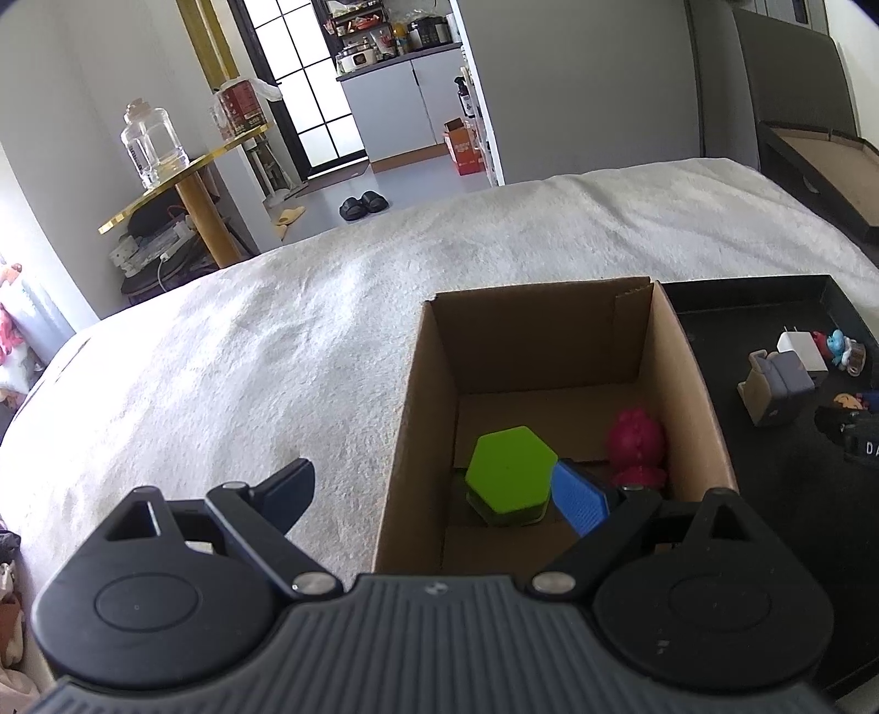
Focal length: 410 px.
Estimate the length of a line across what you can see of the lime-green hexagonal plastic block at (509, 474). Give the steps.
Real span: about 5.6 cm
Edge pixels: (499, 526), (519, 426)
Span in the image = sqrt((519 - 499)^2 + (526 - 426)^2) = 102 px
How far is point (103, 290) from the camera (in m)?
1.183
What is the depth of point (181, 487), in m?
0.335
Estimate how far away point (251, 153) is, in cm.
253.1
